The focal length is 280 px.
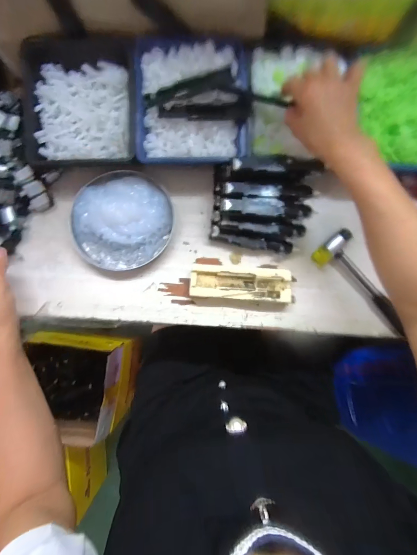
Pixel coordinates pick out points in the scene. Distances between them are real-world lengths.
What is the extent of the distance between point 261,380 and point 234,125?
0.400 metres

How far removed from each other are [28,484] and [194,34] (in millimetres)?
576

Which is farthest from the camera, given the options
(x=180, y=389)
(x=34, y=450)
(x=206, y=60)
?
(x=180, y=389)

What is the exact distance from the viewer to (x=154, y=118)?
14.87 inches

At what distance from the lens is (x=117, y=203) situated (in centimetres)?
38.5

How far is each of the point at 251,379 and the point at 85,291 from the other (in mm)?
305

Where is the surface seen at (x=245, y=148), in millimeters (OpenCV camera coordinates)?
(50, -175, 374)

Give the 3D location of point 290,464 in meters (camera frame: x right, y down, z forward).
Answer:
(0.111, 0.256, 0.377)

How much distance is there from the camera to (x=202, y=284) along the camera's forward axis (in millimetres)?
387

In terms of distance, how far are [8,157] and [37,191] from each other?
57 millimetres

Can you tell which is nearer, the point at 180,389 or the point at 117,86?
the point at 117,86

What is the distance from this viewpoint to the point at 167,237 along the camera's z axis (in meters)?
0.408

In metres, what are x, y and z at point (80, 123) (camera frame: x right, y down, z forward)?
(-0.177, -0.213, 0.379)

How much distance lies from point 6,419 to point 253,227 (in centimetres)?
36.6

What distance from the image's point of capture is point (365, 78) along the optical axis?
1.245 feet

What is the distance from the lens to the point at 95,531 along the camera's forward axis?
0.338m

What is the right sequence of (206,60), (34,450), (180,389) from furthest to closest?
(180,389), (206,60), (34,450)

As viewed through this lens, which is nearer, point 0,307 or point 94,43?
point 0,307

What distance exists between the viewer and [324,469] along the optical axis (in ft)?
1.191

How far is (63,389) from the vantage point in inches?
31.55

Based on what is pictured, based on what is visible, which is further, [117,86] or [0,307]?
[117,86]

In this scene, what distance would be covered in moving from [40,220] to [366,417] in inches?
34.21

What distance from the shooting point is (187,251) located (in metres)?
0.406
